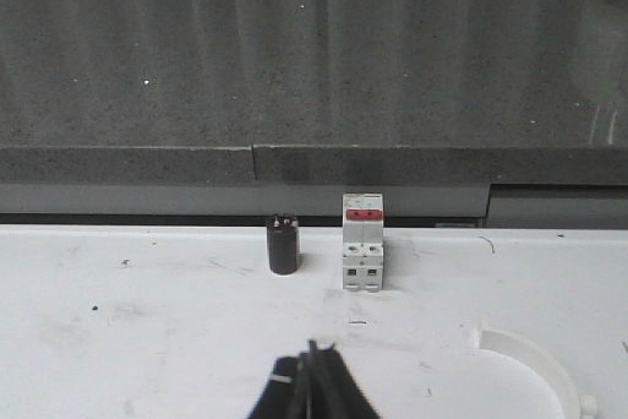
Q: Estimate how much forward motion is left before the fingertips come level with the breaker at pixel (361, 251). Tell me briefly.
A: Looks like 38.9 cm.
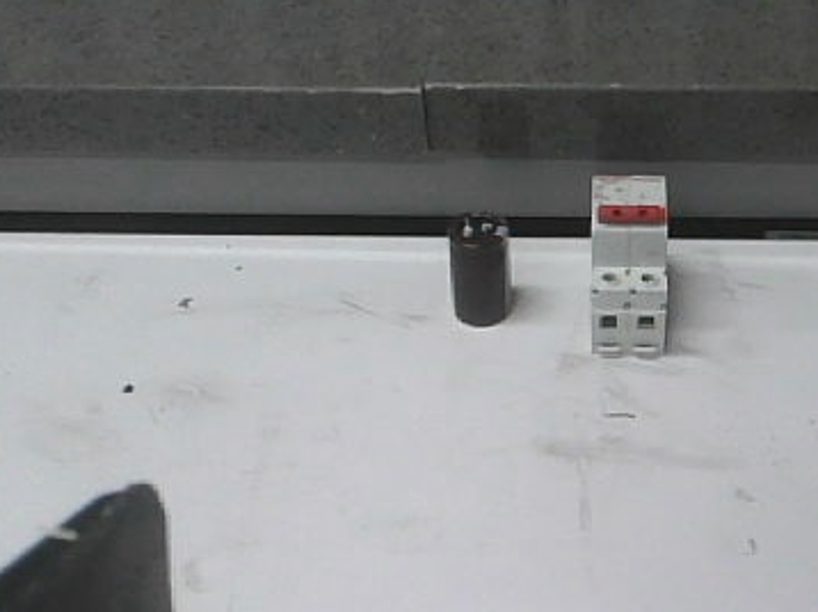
Q: Estimate how much forward motion is left before the fingertips come level with the breaker at pixel (627, 215). Tell me briefly.
A: Looks like 39.7 cm.
